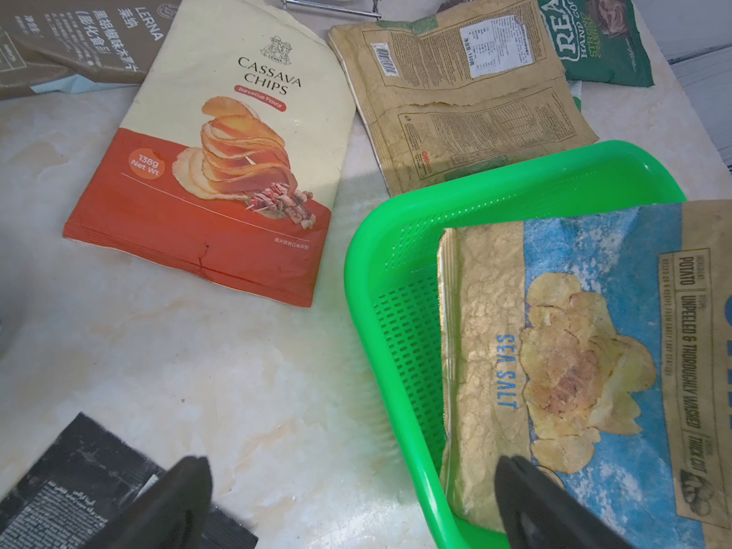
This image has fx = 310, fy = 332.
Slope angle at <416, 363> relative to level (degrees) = 1
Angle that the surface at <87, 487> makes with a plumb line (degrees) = 88
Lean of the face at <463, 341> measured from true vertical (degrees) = 62
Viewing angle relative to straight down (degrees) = 26
